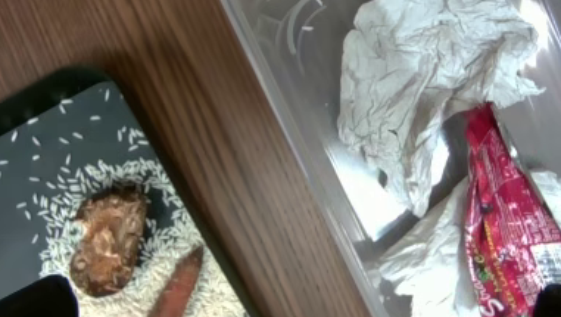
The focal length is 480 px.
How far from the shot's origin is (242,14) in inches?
7.54

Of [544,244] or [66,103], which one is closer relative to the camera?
[544,244]

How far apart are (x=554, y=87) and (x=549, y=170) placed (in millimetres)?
53

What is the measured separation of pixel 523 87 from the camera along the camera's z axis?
0.268m

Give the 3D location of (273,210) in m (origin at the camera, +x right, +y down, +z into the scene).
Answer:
(-0.004, 0.033, 0.310)

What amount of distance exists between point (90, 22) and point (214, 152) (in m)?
0.108

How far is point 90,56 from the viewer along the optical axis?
296 millimetres

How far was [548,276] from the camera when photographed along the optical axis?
0.269 meters

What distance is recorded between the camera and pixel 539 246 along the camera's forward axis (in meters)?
0.266

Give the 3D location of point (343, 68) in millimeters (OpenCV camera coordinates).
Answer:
(38, -53, 278)

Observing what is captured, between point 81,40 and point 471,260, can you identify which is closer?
point 471,260

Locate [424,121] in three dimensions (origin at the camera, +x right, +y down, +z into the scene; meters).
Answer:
(0.084, -0.022, 0.274)

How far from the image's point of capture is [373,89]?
279 mm

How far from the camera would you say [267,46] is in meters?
0.287

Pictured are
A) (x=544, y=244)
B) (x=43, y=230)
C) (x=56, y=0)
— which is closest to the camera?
(x=544, y=244)

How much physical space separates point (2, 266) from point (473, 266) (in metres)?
0.293

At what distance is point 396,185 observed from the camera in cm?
28.7

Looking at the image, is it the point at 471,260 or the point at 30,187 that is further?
the point at 30,187

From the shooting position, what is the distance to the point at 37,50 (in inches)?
11.63

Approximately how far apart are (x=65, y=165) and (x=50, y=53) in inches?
2.72

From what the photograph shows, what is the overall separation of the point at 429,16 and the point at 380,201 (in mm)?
117

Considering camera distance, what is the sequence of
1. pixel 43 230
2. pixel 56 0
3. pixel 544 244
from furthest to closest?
1. pixel 43 230
2. pixel 56 0
3. pixel 544 244

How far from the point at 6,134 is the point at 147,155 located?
0.087m
